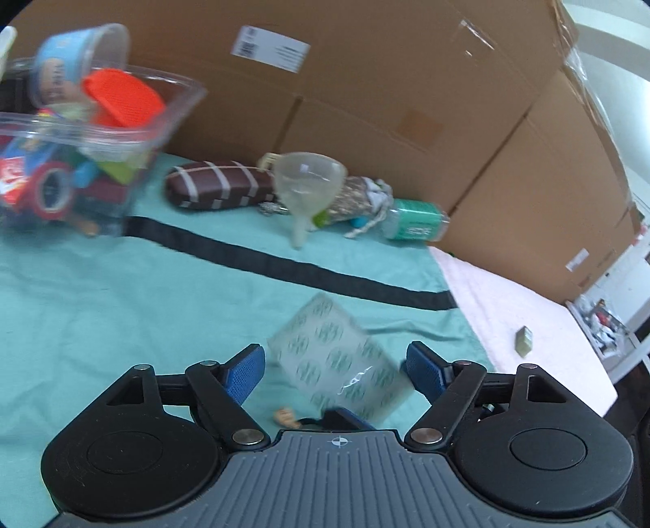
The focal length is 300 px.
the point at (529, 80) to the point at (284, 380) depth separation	127 mm
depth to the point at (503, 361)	379 mm
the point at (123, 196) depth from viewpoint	208 mm
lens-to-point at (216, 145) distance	347 mm
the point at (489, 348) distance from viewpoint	385 mm
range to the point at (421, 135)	400 mm
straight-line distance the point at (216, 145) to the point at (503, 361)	492 mm
